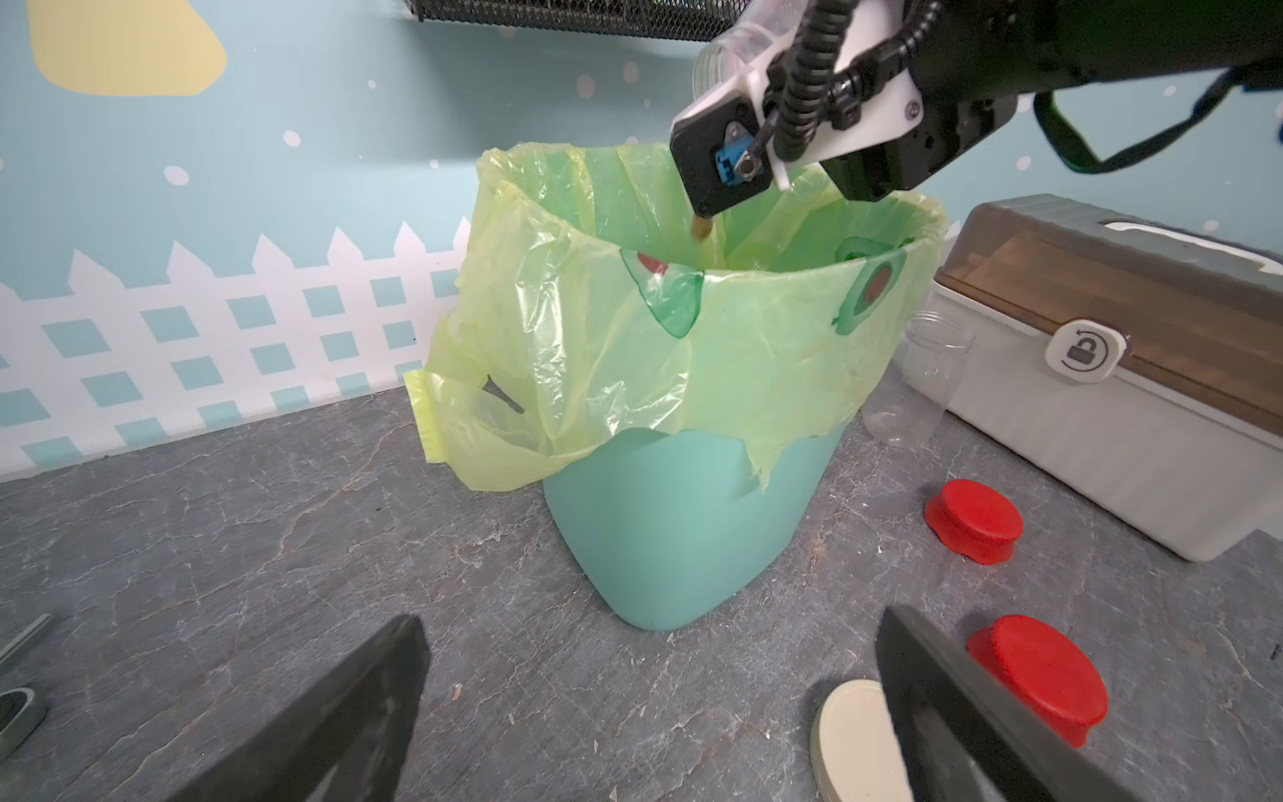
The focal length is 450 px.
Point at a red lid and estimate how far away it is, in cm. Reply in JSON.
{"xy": [977, 522], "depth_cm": 38.2}
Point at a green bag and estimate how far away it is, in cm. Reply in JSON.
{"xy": [612, 327], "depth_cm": 16.1}
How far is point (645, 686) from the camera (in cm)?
29.2
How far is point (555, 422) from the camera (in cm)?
17.9
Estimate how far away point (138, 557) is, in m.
0.331
